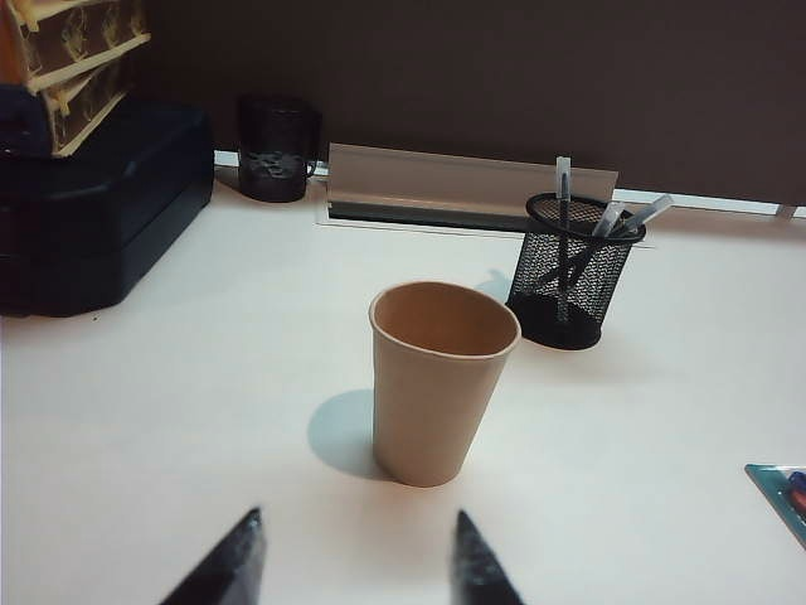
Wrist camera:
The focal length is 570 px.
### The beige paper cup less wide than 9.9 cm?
Yep.

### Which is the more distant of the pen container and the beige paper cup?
I'd go with the pen container.

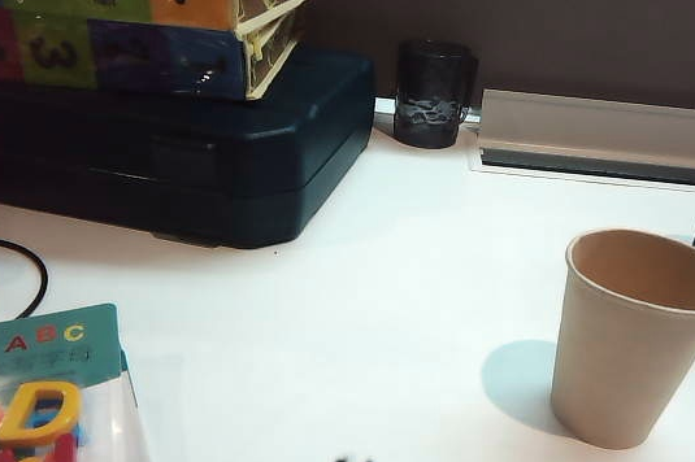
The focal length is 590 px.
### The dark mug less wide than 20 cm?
Yep.

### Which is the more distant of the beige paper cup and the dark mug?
I'd go with the dark mug.

